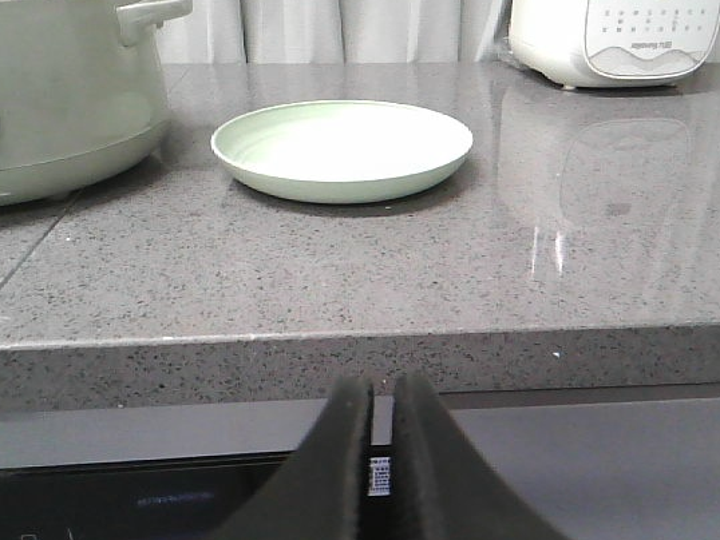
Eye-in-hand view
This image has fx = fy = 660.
Operator: Which is farther away in this picture, the spot at column 111, row 70 or the spot at column 704, row 419? Reply in plain English.
Robot: The spot at column 111, row 70, it's more distant.
Operator: Distance between the spot at column 576, row 258 and the spot at column 111, row 70 please
I need it in meters. Reply in plain English.
Robot: The distance is about 0.318 m.
Operator: From where this photo was taken, how far away is the spot at column 364, row 501, in meters? Reply in plain English.
Robot: Maybe 0.088 m.
Operator: Which sits further from the lens, the spot at column 8, row 99 or the spot at column 402, row 356? Reply in plain English.
Robot: The spot at column 8, row 99 is the farther one.
Operator: How far away does the spot at column 11, row 267 sit from the point where this was shot, in meters? Reply in plain English.
Robot: I'd estimate 0.385 m.
Operator: How far back from the lens is the spot at column 576, row 258, in meters? Reply in plain English.
Robot: It's roughly 0.390 m from the lens.
